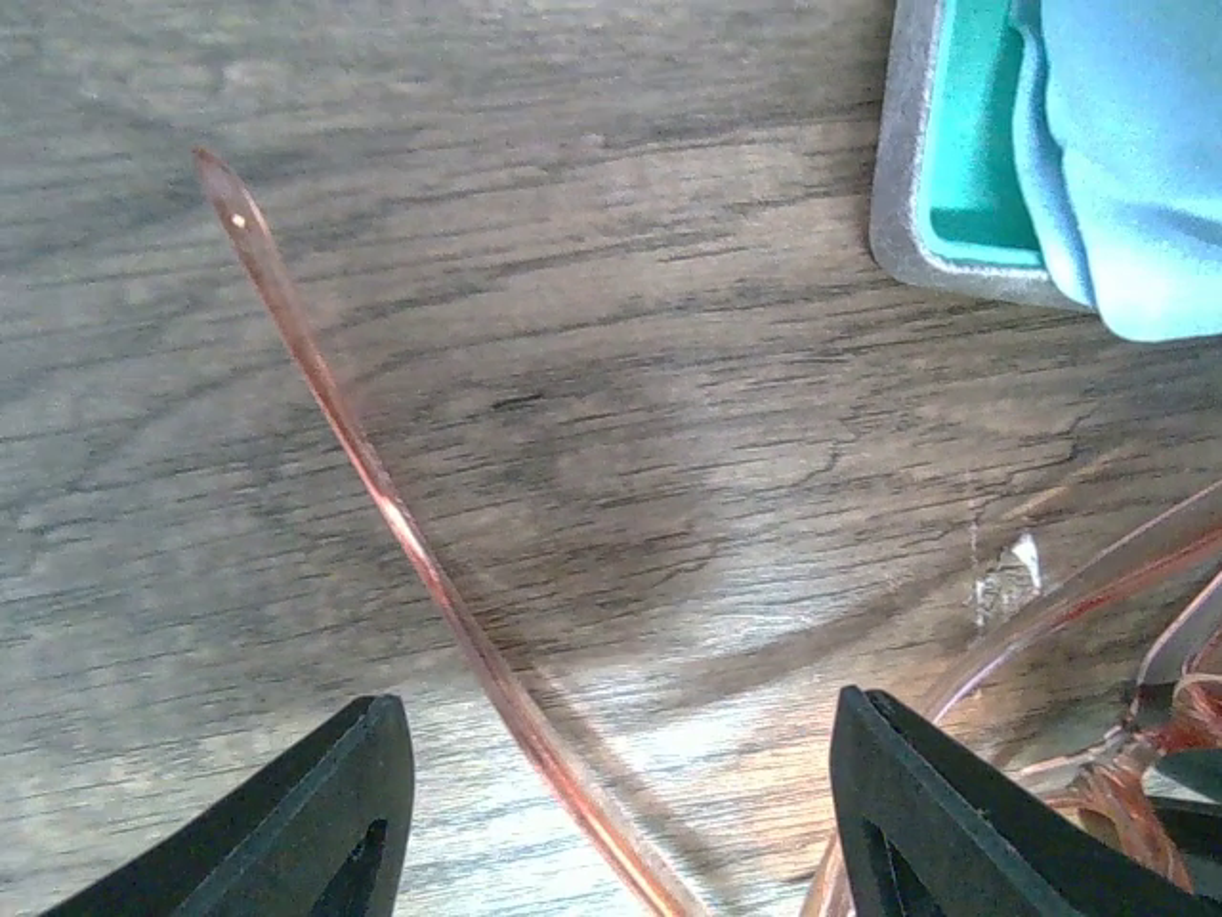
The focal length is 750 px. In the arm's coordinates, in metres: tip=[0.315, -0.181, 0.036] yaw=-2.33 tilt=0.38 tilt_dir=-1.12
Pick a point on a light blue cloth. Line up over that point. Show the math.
Light blue cloth: pixel (1117, 144)
Where the gripper would land: (598, 661)
Offset right in the picture ≈ 0.081 m
Offset up in the picture ≈ 0.083 m
Picture right, in the arm's axes = (cos(yaw), sin(yaw)) = (cos(-2.33), sin(-2.33)) = (-0.688, -0.725)
Picture up, in the arm's axes = (-sin(yaw), cos(yaw)) = (0.725, -0.688)
Move = offset right × picture right + offset up × picture up = 0.081 × (-0.688, -0.725) + 0.083 × (0.725, -0.688) = (0.004, -0.116) m
Target = tip + move = (0.315, -0.181) + (0.004, -0.116) = (0.319, -0.297) m
Length of the move = √(0.004² + (-0.116)²) = 0.116 m
Already lined up (within 0.02 m)? 0.116 ≥ 0.02, so no
